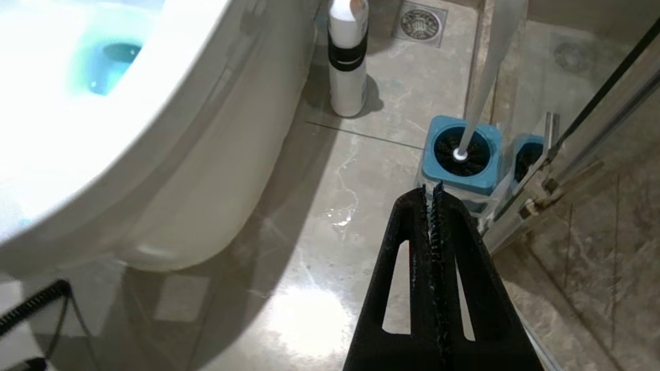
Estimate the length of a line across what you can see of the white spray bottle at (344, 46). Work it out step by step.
Physical size: about 5.9 cm
Edges: (327, 46), (366, 48)
Apparent size = sqrt((366 - 327)^2 + (48 - 46)^2) = 39 px
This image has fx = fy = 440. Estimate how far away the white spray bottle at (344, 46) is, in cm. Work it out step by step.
Depth = focal length * physical size / apparent size = 440 * 5.9 / 39 = 66.6 cm
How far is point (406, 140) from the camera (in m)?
0.804
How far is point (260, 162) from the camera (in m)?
0.684
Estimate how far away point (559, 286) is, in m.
0.701
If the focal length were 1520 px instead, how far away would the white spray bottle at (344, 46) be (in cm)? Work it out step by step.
Depth = focal length * physical size / apparent size = 1520 * 5.9 / 39 = 229.9 cm
